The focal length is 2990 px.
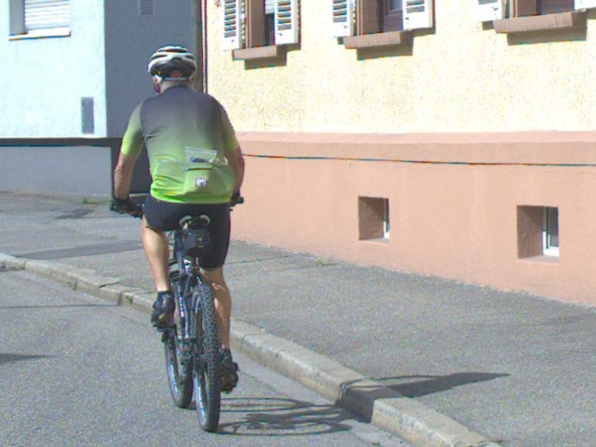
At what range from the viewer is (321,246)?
24014 mm

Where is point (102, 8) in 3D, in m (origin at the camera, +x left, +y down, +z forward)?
(2.55, -2.78, 38.88)

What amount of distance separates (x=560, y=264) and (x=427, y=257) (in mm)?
2943

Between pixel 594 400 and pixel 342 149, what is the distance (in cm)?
991

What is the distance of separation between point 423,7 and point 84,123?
17.5 metres

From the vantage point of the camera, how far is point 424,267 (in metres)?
21.3

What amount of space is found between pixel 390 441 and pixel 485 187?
22.3 ft

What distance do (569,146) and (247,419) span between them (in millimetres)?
5405

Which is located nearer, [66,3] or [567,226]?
[567,226]

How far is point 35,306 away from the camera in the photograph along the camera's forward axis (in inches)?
838

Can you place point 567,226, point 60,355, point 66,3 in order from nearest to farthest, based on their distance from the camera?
point 60,355
point 567,226
point 66,3

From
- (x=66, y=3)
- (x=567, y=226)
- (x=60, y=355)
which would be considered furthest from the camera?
(x=66, y=3)

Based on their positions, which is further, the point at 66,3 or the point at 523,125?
the point at 66,3

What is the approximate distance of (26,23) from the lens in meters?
40.8

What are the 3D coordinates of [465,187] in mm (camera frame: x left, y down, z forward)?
(-1148, -241, 20445)

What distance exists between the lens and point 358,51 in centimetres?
2321

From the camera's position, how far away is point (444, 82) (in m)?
21.1

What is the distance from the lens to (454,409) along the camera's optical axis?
1368cm

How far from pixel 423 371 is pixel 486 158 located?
16.1 ft

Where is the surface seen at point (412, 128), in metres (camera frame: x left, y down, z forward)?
(-0.84, -0.69, 21.81)

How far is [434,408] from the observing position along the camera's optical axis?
13706 mm

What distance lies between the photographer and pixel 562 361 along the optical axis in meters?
15.3

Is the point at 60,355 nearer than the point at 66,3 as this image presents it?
Yes
